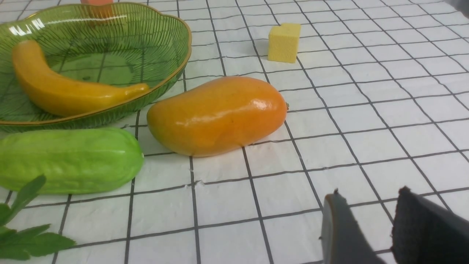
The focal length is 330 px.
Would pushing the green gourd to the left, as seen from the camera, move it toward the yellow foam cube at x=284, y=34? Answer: no
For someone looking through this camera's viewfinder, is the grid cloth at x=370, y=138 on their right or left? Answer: right
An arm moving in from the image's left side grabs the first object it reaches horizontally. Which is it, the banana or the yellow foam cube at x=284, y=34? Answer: the banana
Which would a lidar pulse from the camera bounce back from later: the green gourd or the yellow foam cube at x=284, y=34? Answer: the yellow foam cube
